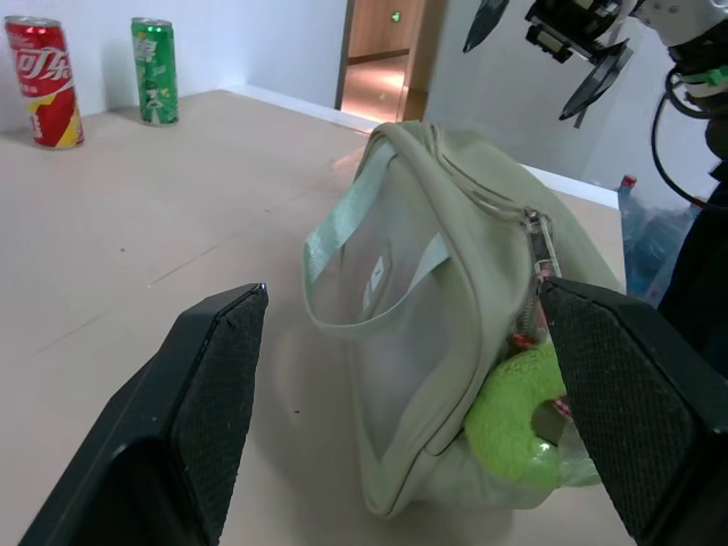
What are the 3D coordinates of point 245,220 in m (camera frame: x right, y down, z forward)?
(-0.127, -0.058, 0.473)

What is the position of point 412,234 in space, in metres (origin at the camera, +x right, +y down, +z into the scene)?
(0.024, -0.021, 0.235)

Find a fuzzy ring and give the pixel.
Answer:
(516, 415)

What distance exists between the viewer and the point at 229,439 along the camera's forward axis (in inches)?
2.98

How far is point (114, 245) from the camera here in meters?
0.40

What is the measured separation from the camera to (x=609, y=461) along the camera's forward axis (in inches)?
2.90

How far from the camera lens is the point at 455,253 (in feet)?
0.65

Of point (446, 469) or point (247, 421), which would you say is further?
point (446, 469)

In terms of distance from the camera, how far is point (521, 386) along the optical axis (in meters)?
0.17

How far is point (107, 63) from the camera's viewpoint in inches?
25.47

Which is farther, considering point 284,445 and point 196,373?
point 284,445

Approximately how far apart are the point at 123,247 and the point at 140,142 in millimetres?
267

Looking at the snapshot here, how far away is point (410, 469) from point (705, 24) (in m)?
0.38

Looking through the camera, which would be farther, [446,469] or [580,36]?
[580,36]

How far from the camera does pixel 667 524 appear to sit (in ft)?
0.21

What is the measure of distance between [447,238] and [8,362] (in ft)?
0.94

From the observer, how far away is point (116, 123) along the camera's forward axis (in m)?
0.64

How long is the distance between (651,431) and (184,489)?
6.7 centimetres
